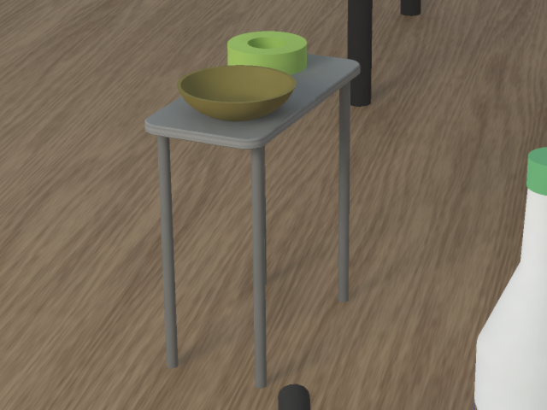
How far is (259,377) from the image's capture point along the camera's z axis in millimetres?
1226

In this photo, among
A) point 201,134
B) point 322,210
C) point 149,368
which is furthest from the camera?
point 322,210

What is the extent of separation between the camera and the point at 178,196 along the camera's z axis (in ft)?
5.21

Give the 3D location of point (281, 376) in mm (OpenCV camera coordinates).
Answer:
(6, 135, 1248)

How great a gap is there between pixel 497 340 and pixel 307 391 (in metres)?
0.23

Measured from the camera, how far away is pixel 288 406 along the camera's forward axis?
106.6 centimetres

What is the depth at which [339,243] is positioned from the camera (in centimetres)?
134.6

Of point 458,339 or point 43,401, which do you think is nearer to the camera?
point 43,401

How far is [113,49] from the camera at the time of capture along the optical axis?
2042 millimetres

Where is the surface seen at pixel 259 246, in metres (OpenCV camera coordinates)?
(-0.011, 0.031, 1.183)

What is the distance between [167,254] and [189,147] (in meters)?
0.50

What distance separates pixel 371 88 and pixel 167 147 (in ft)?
2.41

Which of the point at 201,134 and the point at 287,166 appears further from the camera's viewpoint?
the point at 287,166

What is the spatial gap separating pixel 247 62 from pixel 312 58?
0.07m

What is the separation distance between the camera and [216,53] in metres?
2.02

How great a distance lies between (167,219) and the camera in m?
1.21

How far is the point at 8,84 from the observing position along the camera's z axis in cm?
191.9

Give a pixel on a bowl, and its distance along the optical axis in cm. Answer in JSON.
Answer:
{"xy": [236, 90], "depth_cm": 121.3}
